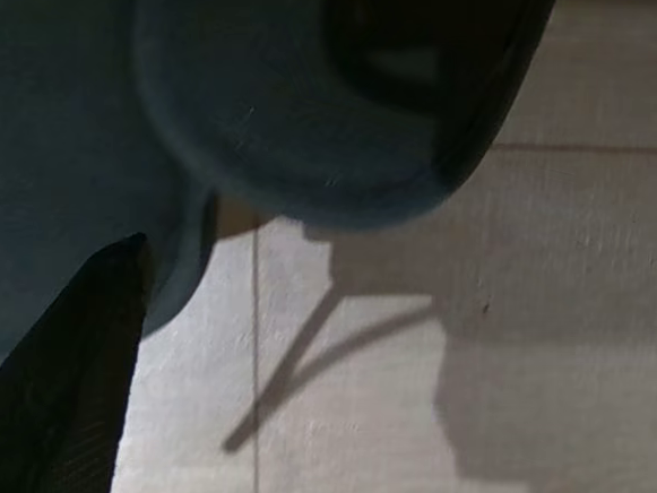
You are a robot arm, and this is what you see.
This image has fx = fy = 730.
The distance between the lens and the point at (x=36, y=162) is 6 in.
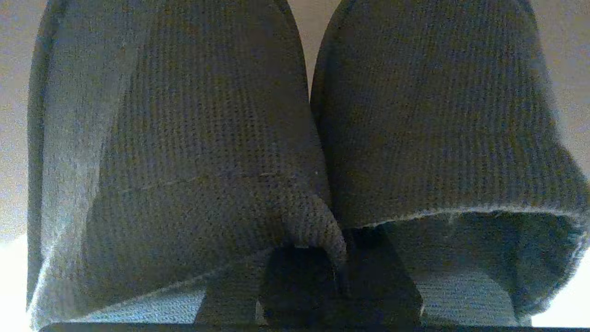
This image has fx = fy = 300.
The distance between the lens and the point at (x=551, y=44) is 7 in.
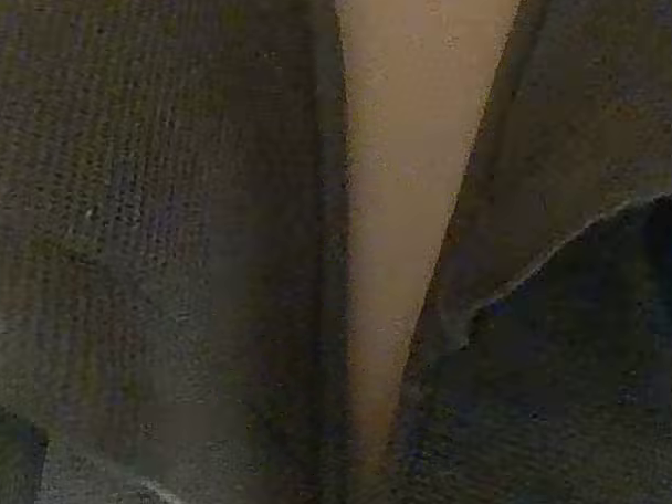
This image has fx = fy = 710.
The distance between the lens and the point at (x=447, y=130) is 5 in.
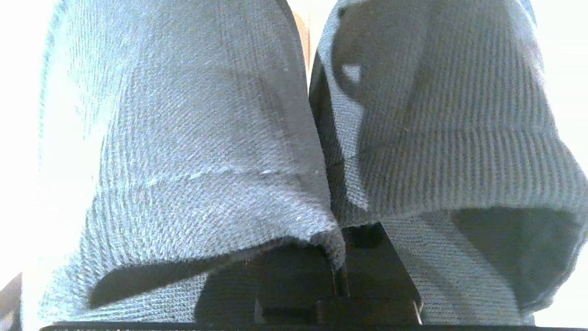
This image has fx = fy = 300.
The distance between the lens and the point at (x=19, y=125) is 16 in.
